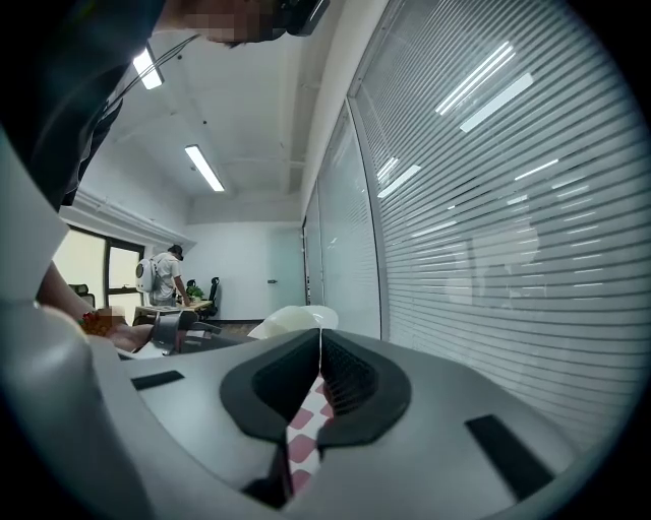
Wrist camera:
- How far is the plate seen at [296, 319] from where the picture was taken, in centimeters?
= 20.5
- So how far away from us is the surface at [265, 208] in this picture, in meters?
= 3.713
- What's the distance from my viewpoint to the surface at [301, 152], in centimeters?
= 262.0
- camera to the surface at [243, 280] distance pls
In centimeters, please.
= 348.3
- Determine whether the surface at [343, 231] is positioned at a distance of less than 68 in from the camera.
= yes
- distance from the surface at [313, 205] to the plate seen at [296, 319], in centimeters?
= 208.9
